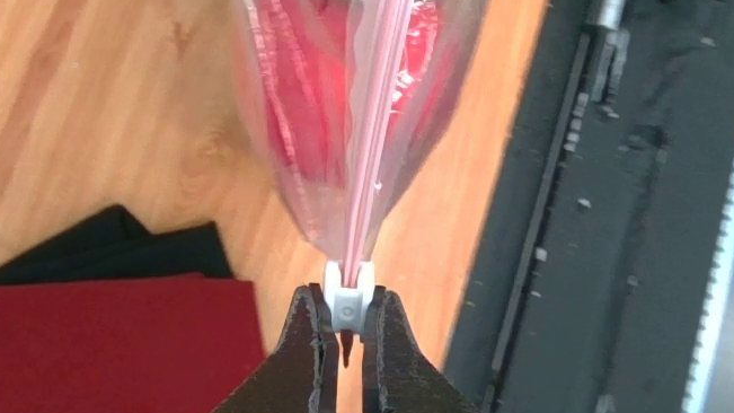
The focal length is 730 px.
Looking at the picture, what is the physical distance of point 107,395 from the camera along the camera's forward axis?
34.6 cm

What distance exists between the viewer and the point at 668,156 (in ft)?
1.56

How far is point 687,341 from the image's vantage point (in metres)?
0.46

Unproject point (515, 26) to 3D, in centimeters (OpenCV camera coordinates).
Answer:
(9.5, -11.5, 47.1)

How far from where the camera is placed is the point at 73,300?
1.167 ft

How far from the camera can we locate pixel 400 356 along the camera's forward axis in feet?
0.35

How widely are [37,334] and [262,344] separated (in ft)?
0.36

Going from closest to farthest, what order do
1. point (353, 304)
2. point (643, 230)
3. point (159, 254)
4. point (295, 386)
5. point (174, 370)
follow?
point (295, 386) < point (353, 304) < point (174, 370) < point (159, 254) < point (643, 230)

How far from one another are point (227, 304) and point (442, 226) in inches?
5.38

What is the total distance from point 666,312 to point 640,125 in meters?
0.12

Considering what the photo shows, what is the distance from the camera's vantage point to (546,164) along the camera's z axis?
46.0cm

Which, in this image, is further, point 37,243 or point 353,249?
point 37,243

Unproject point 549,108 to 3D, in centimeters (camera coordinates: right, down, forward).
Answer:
(11.6, -6.2, 46.8)

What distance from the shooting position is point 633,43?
484mm

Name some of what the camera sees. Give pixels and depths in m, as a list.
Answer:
- white slider (350, 306): 0.132 m

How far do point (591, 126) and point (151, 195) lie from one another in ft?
0.90

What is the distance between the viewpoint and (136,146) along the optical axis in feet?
1.32

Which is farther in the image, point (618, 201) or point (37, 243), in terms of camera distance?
point (618, 201)
